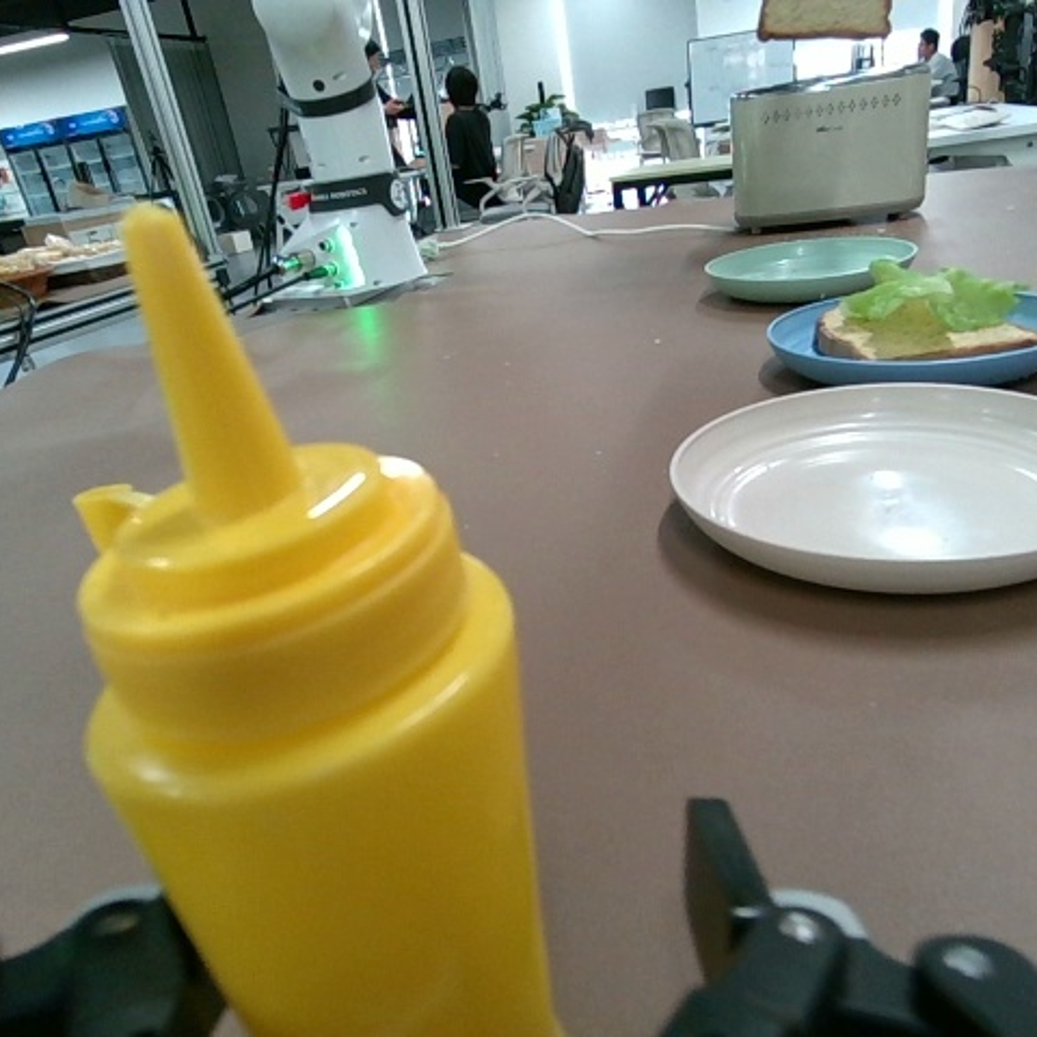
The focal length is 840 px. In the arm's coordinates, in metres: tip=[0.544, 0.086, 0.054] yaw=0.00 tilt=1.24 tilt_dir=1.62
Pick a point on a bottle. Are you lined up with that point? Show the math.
Bottle: pixel (314, 735)
Going straight down, the gripper lands at: (535, 1009)
Gap right in the image ≈ -0.002 m
Gap up in the image ≈ -0.056 m (measured in the arm's xy plane; from this camera angle, the point appears above the landing spot)
Image right, in the arm's axes = (cos(yaw), sin(yaw)) = (cos(0.00), sin(0.00)) = (1.000, 0.000)
Image up, in the arm's axes = (-sin(yaw), cos(yaw)) = (0.000, 1.000)
Move = gap right · image right + gap up · image up = -0.002 · (1.000, 0.000) + (-0.056) · (0.000, 1.000) = (-0.002, -0.056) m
Target = tip + move = (0.544, 0.086) + (-0.002, -0.056) = (0.542, 0.030) m
Distance to move = √((-0.002)² + (-0.056)²) = 0.056 m
Lined up (within 0.02 m)? 0.056 ≥ 0.02, so no
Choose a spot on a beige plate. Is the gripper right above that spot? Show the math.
Beige plate: pixel (919, 487)
Going straight down, the gripper lands at: (535, 1009)
Gap right in the image ≈ 0.182 m
Gap up in the image ≈ 0.233 m
Image right, in the arm's axes = (cos(yaw), sin(yaw)) = (cos(0.00), sin(0.00)) = (1.000, 0.000)
Image up, in the arm's axes = (-sin(yaw), cos(yaw)) = (0.000, 1.000)
Move = gap right · image right + gap up · image up = 0.182 · (1.000, 0.000) + 0.233 · (0.000, 1.000) = (0.182, 0.233) m
Target = tip + move = (0.544, 0.086) + (0.182, 0.233) = (0.726, 0.319) m
Distance to move = √(0.182² + 0.233²) = 0.296 m
Lined up (within 0.02 m)? 0.296 ≥ 0.02, so no
